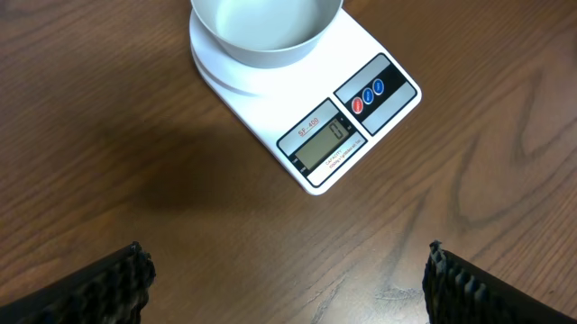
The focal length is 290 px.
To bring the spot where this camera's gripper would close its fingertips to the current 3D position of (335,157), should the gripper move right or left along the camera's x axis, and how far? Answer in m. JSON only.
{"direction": "right", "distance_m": 0.041}

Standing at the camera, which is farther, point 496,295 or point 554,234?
point 554,234

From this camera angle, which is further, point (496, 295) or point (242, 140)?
point (242, 140)

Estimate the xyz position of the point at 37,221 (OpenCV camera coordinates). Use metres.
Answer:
(-0.225, 0.053, 0.257)

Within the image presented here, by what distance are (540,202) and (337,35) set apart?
0.255 metres

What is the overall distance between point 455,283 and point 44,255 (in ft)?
1.029

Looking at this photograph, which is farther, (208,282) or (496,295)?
(208,282)

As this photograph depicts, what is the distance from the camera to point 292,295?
9.93 inches

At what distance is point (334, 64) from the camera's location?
0.277 m

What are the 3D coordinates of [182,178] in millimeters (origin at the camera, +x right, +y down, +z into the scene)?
(-101, 15, 271)

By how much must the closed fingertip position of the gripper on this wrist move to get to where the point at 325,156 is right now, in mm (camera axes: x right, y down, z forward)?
(32, -39, 168)

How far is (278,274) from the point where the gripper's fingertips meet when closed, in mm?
173

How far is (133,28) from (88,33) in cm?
4.6

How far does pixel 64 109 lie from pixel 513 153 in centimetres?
44.5

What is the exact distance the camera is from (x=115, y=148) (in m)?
0.275

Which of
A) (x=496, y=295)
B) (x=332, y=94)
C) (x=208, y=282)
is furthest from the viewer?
(x=332, y=94)

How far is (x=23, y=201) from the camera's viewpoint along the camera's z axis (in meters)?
0.261

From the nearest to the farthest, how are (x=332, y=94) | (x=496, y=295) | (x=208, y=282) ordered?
(x=496, y=295) < (x=208, y=282) < (x=332, y=94)

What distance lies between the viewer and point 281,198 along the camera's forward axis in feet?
0.888

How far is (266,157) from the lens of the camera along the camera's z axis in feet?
0.915

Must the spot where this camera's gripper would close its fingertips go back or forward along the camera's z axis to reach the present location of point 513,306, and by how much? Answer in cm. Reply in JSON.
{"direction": "back", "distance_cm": 3.2}

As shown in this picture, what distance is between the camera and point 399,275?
260 mm

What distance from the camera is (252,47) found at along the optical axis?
0.848ft

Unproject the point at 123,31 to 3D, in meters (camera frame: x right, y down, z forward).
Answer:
(-0.176, -0.137, 0.303)

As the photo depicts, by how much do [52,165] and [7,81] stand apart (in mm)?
101

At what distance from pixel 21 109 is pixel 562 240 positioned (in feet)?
1.740

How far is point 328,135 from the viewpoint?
0.267 meters
